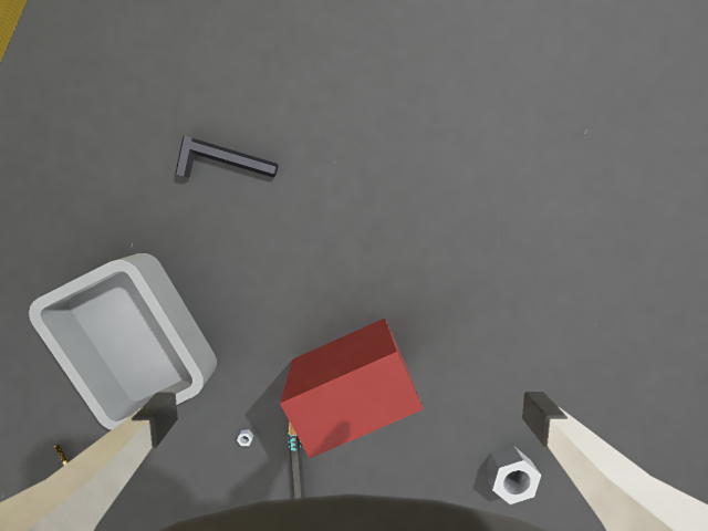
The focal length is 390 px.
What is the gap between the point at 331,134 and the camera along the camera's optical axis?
0.255 metres

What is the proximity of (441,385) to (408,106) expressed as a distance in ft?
0.646

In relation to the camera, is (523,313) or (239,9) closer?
(239,9)

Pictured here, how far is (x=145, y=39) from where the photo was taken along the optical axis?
9.50 inches

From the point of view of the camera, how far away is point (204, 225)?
26.3 centimetres

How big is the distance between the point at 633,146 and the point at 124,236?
0.346 m

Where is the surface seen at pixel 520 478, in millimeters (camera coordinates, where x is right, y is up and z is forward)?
(127, -163, 300)

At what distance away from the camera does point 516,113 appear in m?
0.257

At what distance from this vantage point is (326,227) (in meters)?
0.266

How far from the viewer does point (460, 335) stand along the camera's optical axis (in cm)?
28.4

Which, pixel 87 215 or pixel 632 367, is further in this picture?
pixel 632 367

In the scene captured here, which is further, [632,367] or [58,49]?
[632,367]

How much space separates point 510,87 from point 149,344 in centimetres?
29.7

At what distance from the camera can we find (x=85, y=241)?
262mm

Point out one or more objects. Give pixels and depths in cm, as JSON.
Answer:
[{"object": "tray", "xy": [124, 337], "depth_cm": 27.2}, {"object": "nut", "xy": [242, 440], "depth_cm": 29.0}, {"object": "pencil", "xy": [295, 464], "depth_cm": 28.8}, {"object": "bolt", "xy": [61, 454], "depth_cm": 28.6}, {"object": "hex key", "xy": [221, 156], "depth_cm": 24.8}, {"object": "block", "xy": [349, 388], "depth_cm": 22.3}]

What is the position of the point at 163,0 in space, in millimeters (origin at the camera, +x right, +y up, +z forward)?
(-115, 160, 238)

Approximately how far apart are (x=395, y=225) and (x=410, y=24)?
0.125m

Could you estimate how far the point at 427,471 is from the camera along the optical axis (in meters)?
0.303
